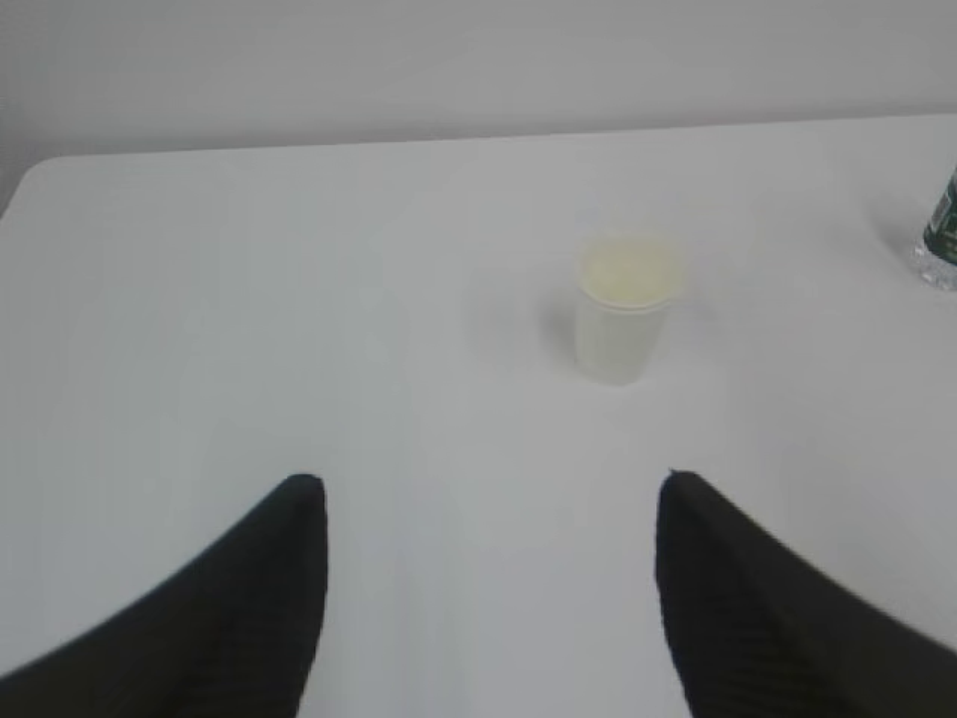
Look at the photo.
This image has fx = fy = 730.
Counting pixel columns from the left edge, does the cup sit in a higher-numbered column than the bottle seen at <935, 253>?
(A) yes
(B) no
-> B
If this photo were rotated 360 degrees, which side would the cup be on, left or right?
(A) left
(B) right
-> B
